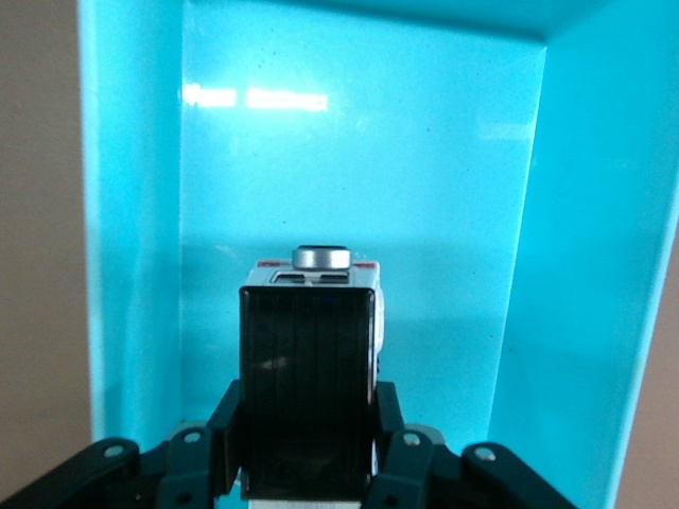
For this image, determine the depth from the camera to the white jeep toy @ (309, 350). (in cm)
Maybe 12.7 centimetres.

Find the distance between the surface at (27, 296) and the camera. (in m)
It's about 0.235 metres away.

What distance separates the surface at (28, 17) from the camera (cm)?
The surface at (28, 17) sits about 21.2 centimetres away.

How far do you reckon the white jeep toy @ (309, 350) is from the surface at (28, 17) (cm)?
23.2 centimetres

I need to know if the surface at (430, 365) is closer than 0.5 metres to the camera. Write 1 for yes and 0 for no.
1

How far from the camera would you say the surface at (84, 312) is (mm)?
I'd estimate 241 millimetres.

